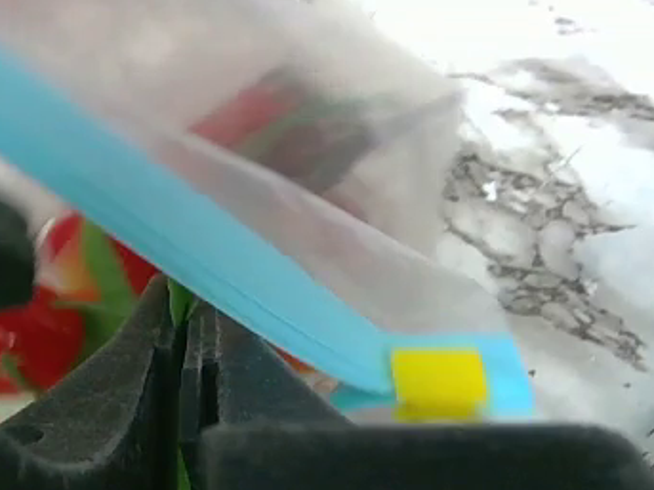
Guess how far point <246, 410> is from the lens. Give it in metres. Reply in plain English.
Point <246, 410> lies at roughly 0.082 metres from the camera.
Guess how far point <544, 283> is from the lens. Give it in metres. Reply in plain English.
Point <544, 283> lies at roughly 0.325 metres from the camera.
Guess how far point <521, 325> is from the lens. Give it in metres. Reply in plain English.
Point <521, 325> lies at roughly 0.322 metres from the camera.
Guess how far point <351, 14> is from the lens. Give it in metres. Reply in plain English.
Point <351, 14> lies at roughly 0.353 metres from the camera.
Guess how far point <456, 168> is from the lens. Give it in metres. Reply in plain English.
Point <456, 168> lies at roughly 0.336 metres from the camera.
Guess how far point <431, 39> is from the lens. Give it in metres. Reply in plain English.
Point <431, 39> lies at roughly 0.349 metres from the camera.
